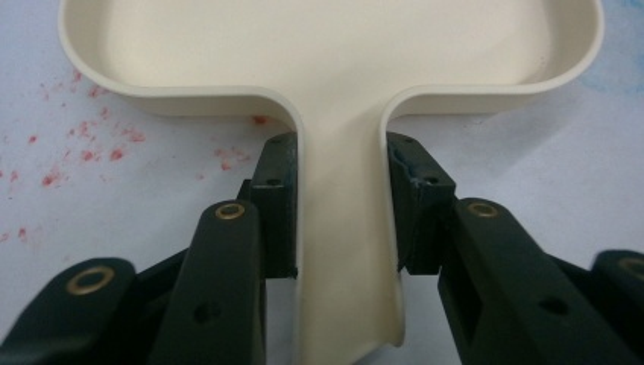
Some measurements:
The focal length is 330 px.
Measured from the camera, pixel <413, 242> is 3.1 in away.
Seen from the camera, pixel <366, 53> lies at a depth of 4.6 in.
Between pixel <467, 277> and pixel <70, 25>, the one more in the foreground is pixel <467, 277>.
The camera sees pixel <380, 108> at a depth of 4.4 in.
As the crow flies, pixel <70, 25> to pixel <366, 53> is 3.7 in.
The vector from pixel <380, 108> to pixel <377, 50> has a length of 0.9 in.
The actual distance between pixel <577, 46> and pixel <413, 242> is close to 3.5 in.
